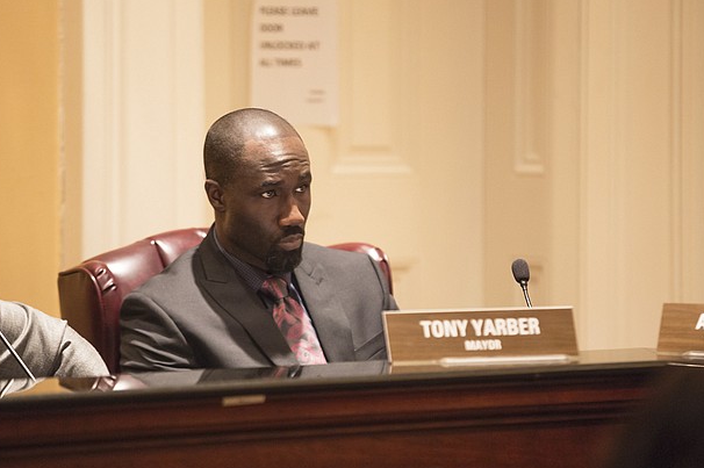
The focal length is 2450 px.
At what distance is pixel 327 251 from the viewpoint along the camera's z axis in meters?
5.79

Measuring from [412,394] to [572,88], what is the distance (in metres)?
4.81

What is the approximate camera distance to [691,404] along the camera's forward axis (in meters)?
2.05

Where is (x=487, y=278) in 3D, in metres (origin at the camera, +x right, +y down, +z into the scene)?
(0.50, 0.16, 9.11)

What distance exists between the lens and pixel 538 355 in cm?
399

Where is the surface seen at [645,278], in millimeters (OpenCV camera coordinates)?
(1010, 152, 8453)

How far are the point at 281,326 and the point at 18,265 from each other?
1655mm

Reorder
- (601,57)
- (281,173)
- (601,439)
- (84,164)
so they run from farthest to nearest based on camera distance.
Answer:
(601,57)
(84,164)
(281,173)
(601,439)

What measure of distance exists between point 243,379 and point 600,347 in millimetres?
4819

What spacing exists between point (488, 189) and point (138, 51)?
230cm

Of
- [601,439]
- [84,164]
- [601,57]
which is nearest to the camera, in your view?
[601,439]

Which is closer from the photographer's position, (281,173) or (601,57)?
(281,173)

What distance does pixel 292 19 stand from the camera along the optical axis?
27.6 feet

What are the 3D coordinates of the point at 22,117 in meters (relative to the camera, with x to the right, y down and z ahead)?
(-0.91, -0.32, 6.77)

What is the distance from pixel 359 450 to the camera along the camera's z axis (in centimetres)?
360

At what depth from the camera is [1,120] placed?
6719mm

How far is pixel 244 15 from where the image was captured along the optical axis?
27.7ft

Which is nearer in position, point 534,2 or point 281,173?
point 281,173

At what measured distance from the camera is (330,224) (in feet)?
28.5

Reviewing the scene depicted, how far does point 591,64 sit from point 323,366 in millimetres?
4552

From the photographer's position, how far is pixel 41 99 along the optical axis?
269 inches

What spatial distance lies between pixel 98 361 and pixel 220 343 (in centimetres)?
34

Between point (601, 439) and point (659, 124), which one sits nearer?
point (601, 439)
